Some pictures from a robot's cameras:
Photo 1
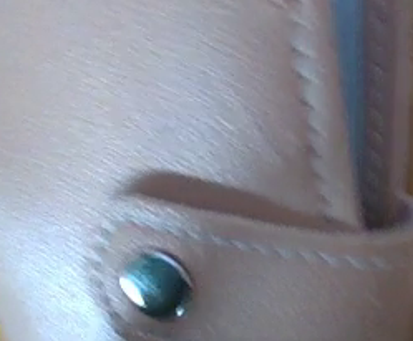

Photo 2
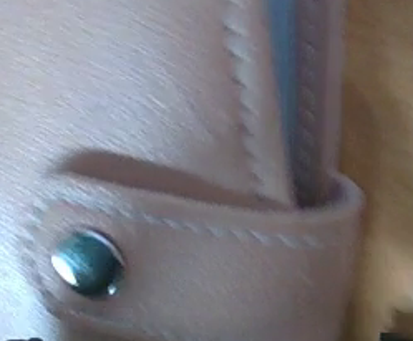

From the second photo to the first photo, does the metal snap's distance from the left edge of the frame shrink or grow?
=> grow
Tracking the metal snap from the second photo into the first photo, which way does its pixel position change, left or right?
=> right
